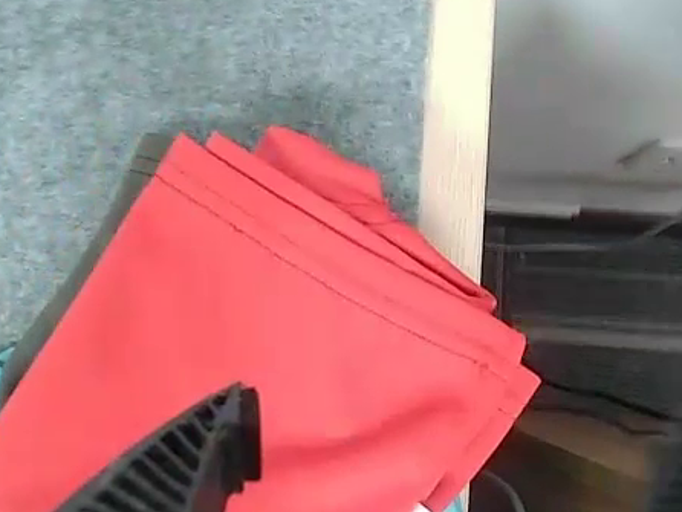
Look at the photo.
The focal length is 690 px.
Tell me if the folded red shirt at x=302, y=364 is beyond 40 cm from the camera. Return a boolean.
=> False
20 cm — is point x=126, y=43 closer than that to the camera? Return a boolean.
=> False
Please tell me the depth of point x=312, y=500 as seen from the camera.
=> 24.9 cm
How much is the distance from point x=191, y=5 to the folded red shirt at x=302, y=364?
=> 15.3 cm
